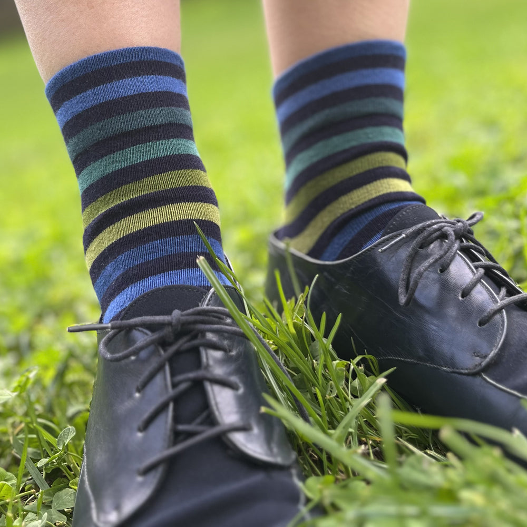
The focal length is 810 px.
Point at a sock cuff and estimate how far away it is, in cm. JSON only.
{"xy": [111, 62], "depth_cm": 50.9}
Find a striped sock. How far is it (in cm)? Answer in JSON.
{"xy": [136, 172], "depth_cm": 52.1}
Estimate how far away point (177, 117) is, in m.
0.529
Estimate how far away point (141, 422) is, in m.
0.445
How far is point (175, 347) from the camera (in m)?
0.468
